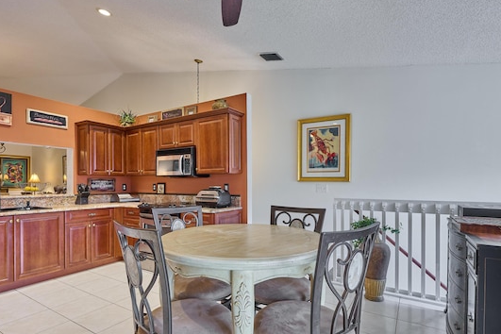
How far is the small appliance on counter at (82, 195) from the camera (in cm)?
432.6
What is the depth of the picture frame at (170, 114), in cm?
484.0
